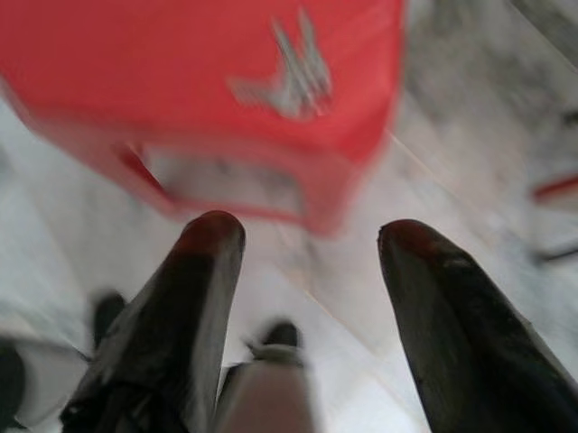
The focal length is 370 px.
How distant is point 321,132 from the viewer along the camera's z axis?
0.228 m

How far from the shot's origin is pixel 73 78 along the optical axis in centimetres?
23.9

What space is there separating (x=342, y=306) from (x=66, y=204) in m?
0.551

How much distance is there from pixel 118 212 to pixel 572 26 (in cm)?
96.2

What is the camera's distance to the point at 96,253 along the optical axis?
2.220ft

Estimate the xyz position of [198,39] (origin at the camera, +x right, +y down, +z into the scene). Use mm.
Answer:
(-57, -113, 236)

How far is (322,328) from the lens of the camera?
2.137ft

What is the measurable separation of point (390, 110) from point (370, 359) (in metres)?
0.532

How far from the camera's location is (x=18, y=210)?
2.264 feet

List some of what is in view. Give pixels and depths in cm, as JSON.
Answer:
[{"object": "keys", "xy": [291, 75], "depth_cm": 23.0}]

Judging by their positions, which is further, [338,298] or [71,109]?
[338,298]

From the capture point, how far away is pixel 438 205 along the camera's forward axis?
67.7 cm

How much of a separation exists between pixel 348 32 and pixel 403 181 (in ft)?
1.598

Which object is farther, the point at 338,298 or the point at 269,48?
the point at 338,298

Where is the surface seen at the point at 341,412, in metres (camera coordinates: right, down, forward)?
(0.098, 0.351, 0.637)

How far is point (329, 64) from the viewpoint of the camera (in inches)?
9.07

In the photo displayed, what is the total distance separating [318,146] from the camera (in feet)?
0.751
